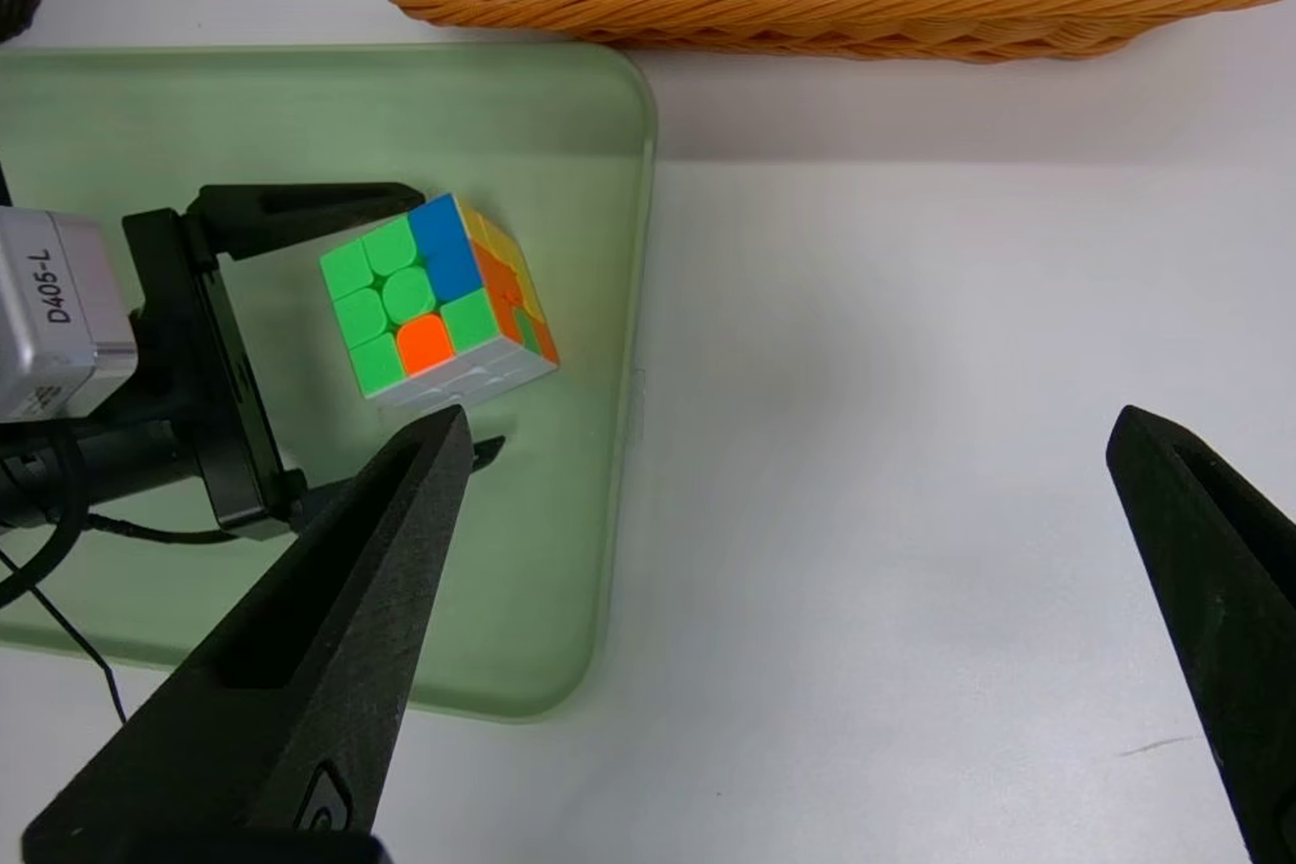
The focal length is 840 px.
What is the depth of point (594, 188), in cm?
33.9
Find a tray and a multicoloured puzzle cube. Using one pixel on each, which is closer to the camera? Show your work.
Tray: at (515, 124), depth ≈ 34.7 cm
Multicoloured puzzle cube: at (445, 334), depth ≈ 28.2 cm
Depths: 28.2 < 34.7
Closer to the camera: multicoloured puzzle cube
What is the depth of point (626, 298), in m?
0.333
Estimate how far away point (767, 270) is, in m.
0.326
